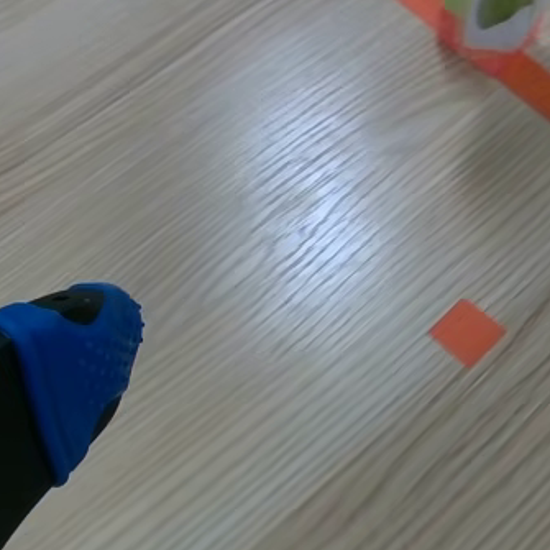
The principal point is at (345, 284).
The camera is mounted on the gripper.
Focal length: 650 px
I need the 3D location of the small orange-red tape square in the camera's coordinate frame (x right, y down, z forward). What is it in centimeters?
(4.3, 1.7, 22.9)

